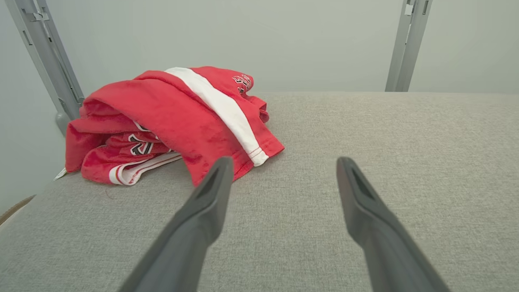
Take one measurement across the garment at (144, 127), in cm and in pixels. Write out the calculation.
Physical size ≈ 22.9 cm
Edges: (66, 130), (264, 123)
Size in the image = √((264 − 66)² + (130 − 123)²) = 198 px
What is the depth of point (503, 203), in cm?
24.4
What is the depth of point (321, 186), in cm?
26.9
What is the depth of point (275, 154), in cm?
29.7
